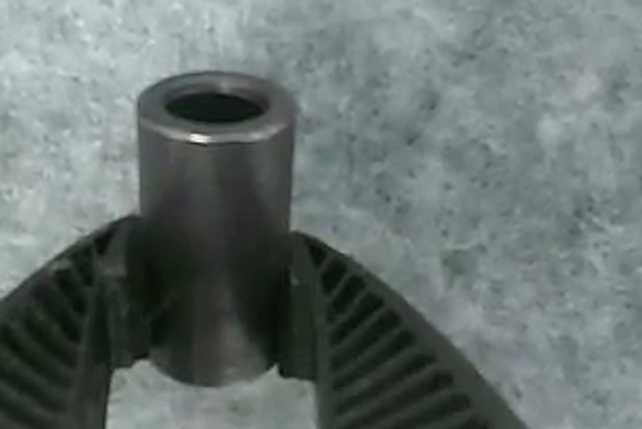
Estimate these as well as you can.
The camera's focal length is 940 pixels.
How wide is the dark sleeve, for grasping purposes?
0.018 m

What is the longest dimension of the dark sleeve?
0.041 m

